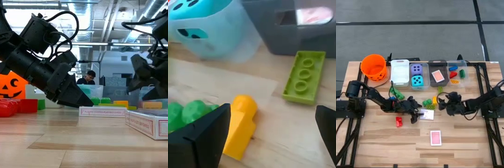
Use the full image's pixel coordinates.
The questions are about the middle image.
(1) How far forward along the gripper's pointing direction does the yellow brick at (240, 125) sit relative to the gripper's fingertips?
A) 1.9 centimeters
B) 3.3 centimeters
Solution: A) 1.9 centimeters
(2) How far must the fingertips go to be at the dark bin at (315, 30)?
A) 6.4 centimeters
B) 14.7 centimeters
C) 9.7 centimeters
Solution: C) 9.7 centimeters
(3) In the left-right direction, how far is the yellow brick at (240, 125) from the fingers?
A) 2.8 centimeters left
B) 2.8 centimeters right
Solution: A) 2.8 centimeters left
